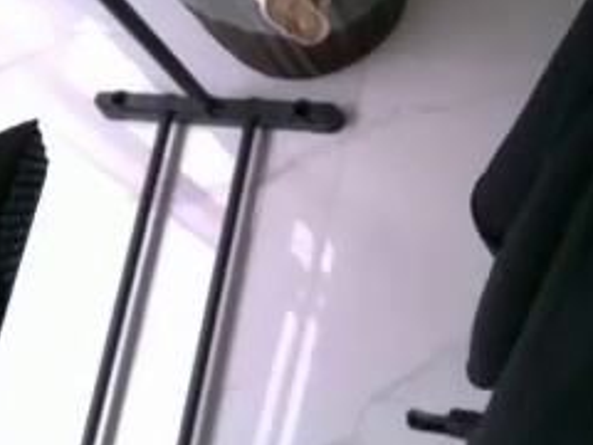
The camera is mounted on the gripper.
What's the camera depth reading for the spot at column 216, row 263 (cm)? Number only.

112.2

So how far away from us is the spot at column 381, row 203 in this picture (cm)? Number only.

110.3

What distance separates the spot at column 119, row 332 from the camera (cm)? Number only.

113.6

